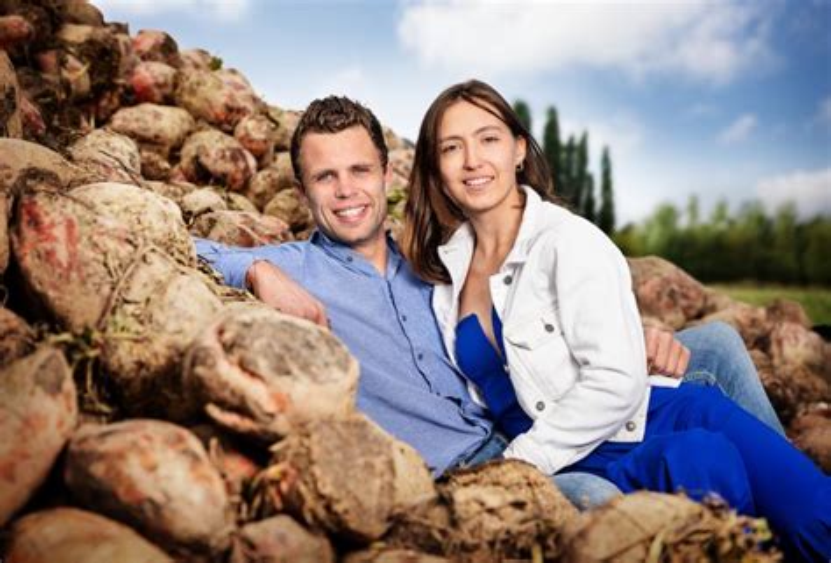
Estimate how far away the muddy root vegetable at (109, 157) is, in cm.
362.3
